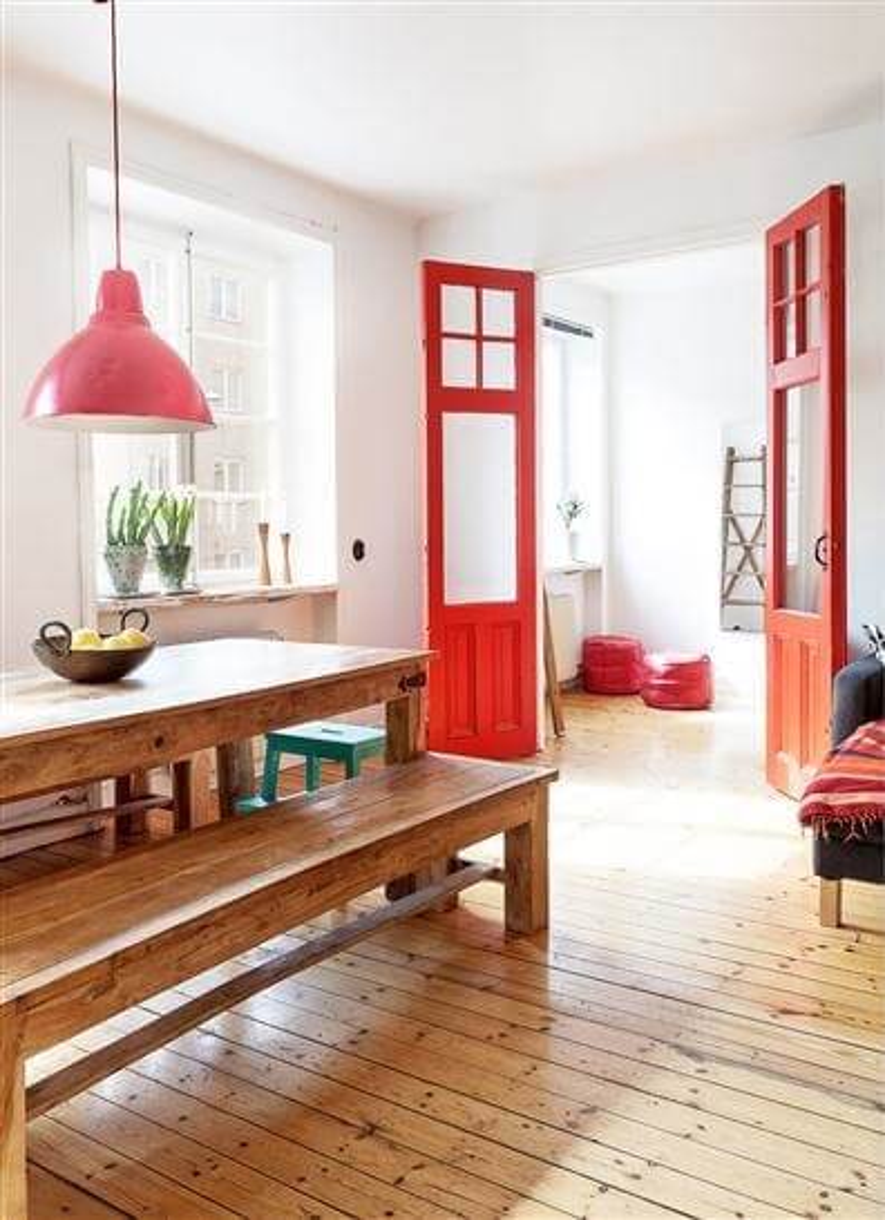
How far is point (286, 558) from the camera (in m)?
5.133
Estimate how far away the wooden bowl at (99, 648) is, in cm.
267.8
